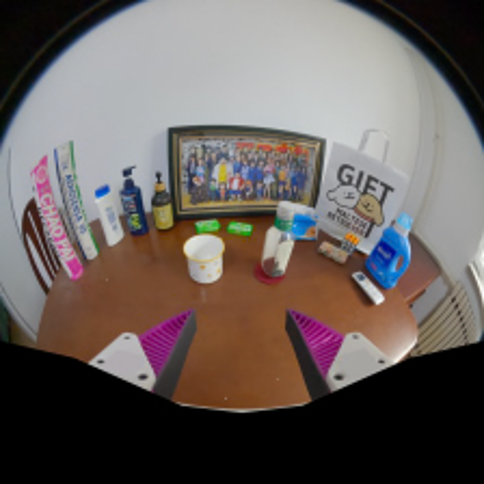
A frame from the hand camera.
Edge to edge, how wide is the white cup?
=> 78 millimetres
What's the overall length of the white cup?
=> 125 millimetres
